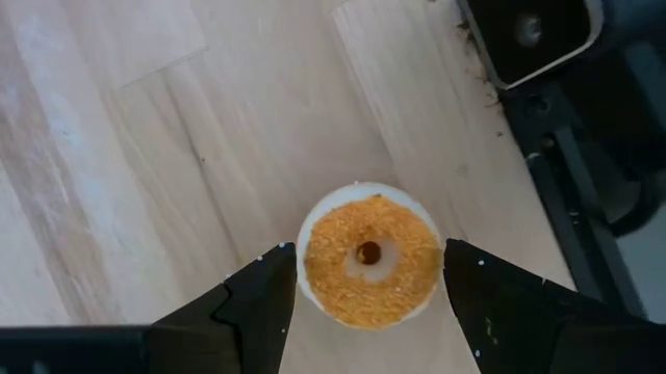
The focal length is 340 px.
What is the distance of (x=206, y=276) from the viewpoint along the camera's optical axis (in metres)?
0.123

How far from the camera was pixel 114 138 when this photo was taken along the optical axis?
0.123 meters

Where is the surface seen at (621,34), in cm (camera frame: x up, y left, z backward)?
(3.4, -6.1, -7.2)

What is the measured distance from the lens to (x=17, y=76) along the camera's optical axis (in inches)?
4.89

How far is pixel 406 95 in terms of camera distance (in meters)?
0.117

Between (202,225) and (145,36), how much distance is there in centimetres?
7.2

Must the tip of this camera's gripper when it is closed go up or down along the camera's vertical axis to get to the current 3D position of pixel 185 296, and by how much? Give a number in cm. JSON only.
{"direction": "down", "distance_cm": 2.0}

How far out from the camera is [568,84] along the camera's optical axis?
0.323ft

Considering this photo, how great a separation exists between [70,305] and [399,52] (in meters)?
0.154

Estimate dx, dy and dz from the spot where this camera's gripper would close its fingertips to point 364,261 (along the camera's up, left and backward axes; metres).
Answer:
(-0.002, 0.001, 0.009)

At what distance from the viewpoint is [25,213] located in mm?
126

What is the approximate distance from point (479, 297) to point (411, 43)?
85 millimetres

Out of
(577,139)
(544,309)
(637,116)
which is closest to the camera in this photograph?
(544,309)

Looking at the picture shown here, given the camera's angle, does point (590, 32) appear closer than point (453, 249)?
Yes

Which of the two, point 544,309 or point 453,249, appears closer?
point 544,309

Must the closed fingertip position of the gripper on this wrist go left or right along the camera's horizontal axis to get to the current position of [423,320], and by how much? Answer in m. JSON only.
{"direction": "right", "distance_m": 0.021}

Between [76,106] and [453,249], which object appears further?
[76,106]

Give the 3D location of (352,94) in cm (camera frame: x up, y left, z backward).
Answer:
(3.4, -0.6, -11.8)

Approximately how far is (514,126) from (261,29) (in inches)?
3.69

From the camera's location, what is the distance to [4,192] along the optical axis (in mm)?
126

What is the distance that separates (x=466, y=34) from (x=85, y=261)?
161mm

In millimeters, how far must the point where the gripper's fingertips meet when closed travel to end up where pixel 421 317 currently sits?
35

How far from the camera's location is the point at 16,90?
124 millimetres

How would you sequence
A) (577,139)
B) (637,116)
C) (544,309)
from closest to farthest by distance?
1. (544,309)
2. (637,116)
3. (577,139)

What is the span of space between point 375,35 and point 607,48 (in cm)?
6.7

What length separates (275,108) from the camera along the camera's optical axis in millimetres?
119

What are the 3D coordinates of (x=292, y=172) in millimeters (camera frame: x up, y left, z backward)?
(6, 15, -120)
